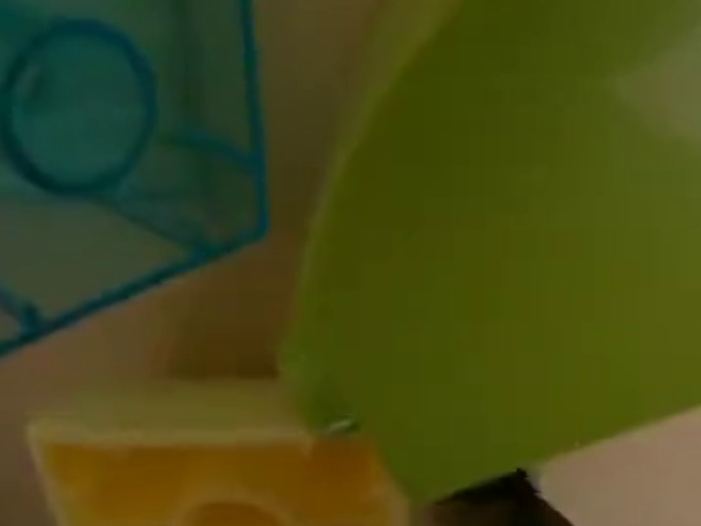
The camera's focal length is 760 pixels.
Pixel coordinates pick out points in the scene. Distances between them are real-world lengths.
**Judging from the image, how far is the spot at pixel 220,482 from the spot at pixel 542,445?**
31 mm

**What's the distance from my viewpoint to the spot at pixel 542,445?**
52 mm

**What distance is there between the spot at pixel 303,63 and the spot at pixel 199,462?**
39 mm

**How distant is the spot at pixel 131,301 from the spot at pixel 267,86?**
30 mm

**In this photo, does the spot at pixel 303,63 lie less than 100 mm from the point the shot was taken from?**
Yes

